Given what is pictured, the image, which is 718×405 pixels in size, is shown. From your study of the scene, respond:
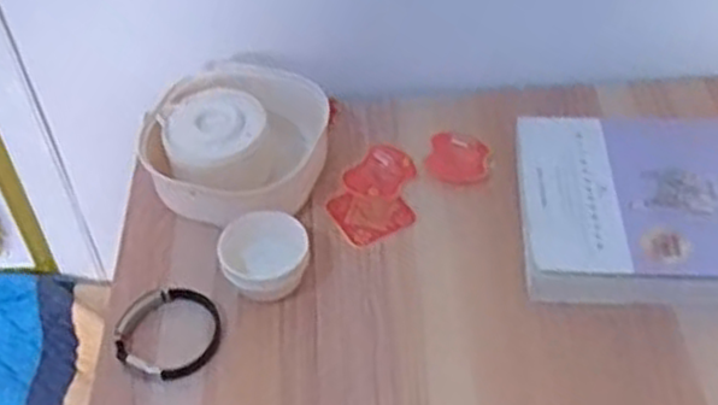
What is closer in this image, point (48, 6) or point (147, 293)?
point (147, 293)

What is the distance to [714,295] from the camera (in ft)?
1.971

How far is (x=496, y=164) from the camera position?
702mm

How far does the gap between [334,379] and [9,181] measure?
0.457 m

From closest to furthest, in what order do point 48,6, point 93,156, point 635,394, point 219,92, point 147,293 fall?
point 635,394 < point 147,293 < point 219,92 < point 48,6 < point 93,156

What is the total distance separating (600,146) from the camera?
693 mm

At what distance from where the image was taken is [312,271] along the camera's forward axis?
2.109 ft

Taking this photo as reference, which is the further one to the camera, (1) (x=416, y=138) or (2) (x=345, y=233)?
(1) (x=416, y=138)

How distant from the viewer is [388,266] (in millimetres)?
645

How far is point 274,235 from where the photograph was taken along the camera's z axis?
614mm

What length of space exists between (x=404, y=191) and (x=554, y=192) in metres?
0.116

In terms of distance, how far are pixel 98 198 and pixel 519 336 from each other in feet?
1.650

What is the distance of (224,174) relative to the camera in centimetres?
66.9

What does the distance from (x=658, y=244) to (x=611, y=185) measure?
64 millimetres

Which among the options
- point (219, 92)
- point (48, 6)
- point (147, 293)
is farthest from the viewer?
point (48, 6)

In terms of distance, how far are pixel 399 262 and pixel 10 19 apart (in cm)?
39.6

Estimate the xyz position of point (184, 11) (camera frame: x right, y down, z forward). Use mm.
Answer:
(-165, -181, 840)

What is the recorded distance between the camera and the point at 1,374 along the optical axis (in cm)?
92.3

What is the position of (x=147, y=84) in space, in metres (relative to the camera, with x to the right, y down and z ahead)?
(-0.207, -0.115, 0.871)

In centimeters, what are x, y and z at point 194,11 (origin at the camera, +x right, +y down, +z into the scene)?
(-15.7, -18.2, 84.4)

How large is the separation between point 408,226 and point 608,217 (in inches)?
5.75

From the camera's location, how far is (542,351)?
1.918 feet

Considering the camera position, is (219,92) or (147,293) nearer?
(147,293)
